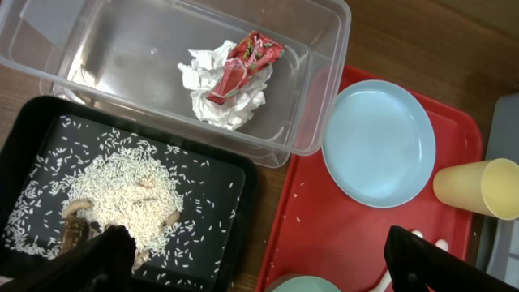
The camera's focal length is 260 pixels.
Question: The red wrapper stays put; if you carried the black tray seen at (51, 117) there, would you move it right or left across the image?
Answer: Right.

Question: Should the gripper go down or up in the frame to widen its gap from the red wrapper?
Answer: Down.

Question: Say whether the red wrapper appears up or down from the black tray seen at (51, 117) in the image.
Answer: Up.

